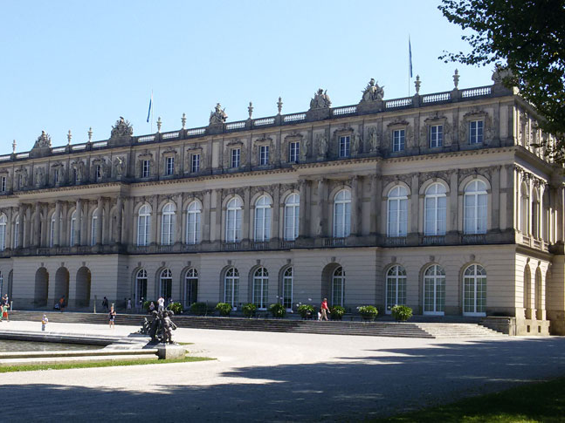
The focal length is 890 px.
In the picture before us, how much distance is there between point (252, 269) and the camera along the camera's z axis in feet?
185

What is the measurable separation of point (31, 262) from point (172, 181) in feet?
47.7

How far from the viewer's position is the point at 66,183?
2607 inches

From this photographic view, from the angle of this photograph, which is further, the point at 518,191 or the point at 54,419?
the point at 518,191

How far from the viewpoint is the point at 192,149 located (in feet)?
198

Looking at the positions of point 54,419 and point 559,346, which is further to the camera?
point 559,346

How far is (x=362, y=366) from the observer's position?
907 inches

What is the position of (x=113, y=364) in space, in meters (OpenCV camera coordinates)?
(-4.03, 3.66, 21.05)

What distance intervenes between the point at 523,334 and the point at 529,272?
3.86 metres

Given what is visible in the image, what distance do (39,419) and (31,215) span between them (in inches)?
2285

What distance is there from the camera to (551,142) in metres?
54.4

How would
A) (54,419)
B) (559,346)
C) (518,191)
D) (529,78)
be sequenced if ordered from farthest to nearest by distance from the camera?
(518,191) → (559,346) → (529,78) → (54,419)

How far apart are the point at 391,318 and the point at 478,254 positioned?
584 centimetres

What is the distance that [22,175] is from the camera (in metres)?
69.8

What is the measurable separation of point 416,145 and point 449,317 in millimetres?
9793

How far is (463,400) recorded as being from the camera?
15014 mm

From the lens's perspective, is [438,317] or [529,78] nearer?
[529,78]

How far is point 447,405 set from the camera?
47.4 ft

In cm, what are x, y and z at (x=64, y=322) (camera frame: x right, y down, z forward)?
(-1315, 670, 5283)

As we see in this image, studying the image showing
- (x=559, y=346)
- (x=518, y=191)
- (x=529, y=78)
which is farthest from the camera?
(x=518, y=191)

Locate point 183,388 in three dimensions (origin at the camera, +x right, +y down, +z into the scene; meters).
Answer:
(-1.82, 3.28, 16.37)

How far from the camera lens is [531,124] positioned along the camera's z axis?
50.8 metres

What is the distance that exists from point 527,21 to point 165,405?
11608 mm
